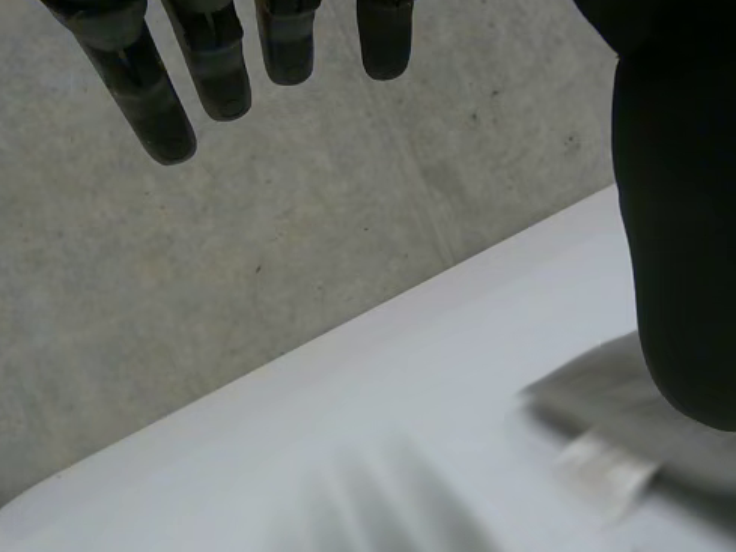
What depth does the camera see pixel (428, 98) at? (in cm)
69.6 centimetres.
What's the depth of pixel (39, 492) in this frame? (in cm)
60.6 centimetres.
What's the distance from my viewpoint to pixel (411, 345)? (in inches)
21.1 inches.
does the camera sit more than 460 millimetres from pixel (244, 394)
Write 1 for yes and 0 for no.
1
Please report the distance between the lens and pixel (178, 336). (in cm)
65.6 centimetres.
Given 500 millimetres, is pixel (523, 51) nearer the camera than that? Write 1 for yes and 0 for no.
0
